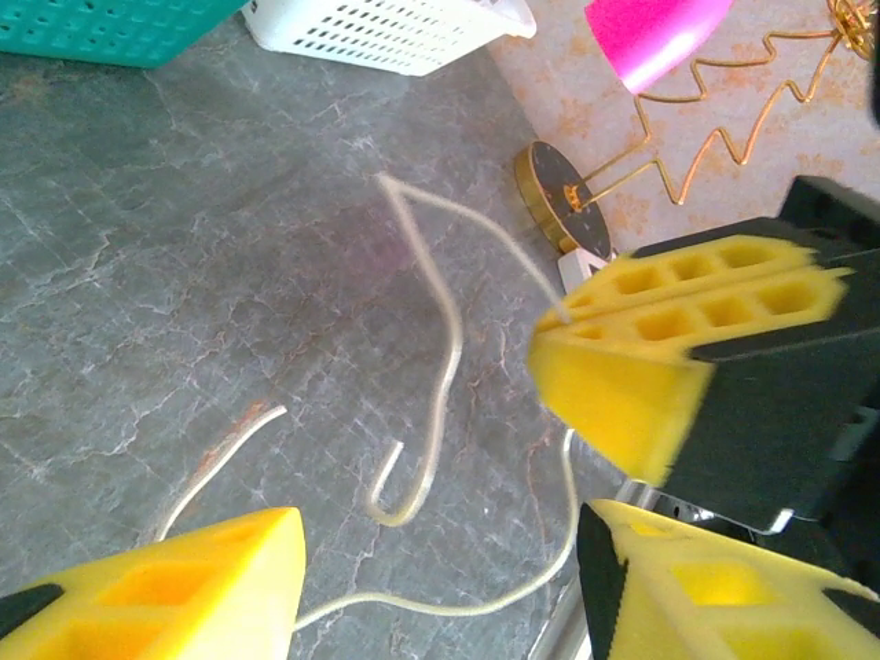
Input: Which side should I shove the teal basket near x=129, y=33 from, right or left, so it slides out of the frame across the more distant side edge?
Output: left
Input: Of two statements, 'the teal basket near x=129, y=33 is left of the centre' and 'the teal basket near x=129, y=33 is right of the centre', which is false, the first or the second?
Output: the second
